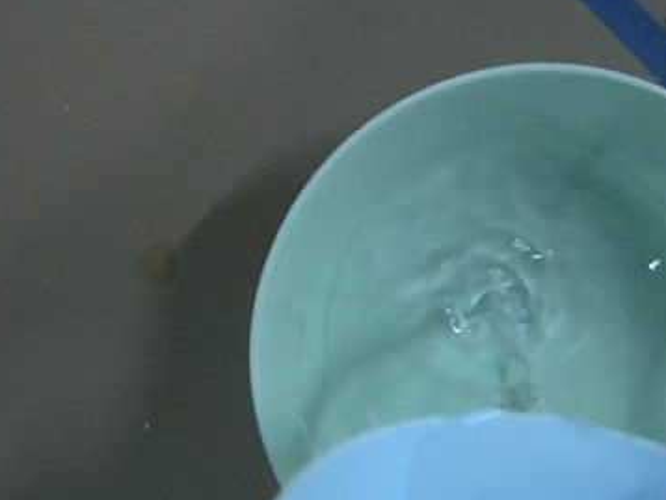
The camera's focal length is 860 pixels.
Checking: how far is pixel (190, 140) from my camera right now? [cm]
22.6

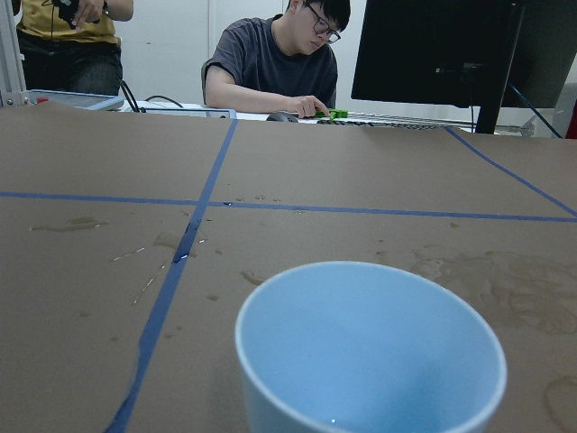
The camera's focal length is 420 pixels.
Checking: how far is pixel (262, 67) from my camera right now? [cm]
140.6

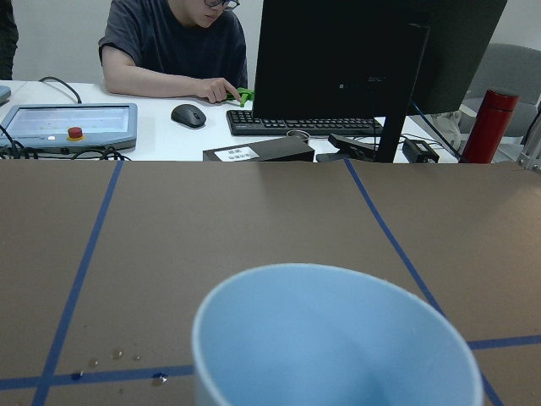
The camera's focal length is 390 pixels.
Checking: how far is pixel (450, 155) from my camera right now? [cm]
99.7

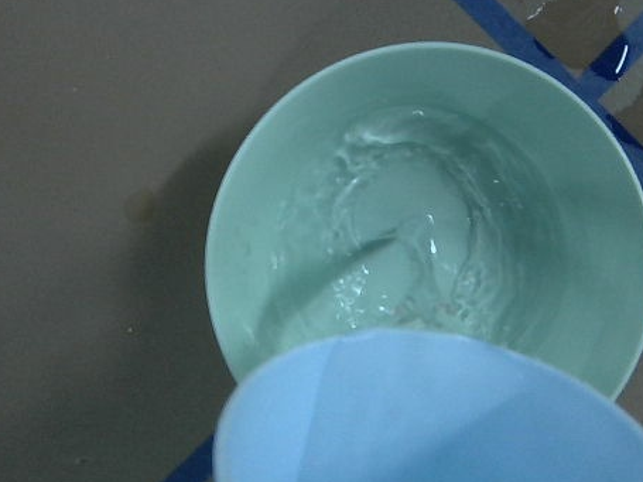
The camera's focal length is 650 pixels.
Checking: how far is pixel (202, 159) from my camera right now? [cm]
22.2

